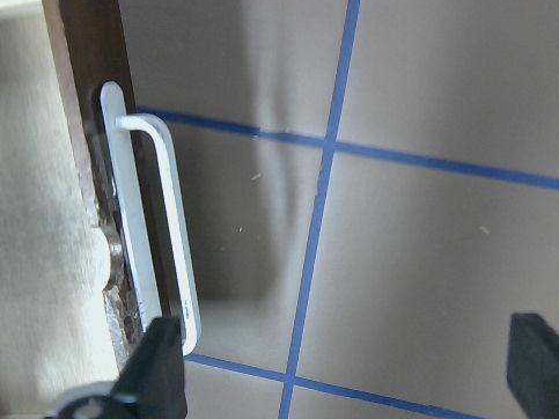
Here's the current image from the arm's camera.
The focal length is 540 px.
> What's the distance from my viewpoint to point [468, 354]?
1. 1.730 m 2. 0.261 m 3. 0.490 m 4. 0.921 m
3
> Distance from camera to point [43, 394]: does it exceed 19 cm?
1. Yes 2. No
1
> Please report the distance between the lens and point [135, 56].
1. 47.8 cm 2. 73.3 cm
1
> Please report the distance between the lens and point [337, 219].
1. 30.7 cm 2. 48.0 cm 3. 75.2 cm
2
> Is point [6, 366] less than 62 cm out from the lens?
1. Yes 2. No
1
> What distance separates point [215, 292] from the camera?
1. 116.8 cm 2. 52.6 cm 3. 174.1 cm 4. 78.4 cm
2
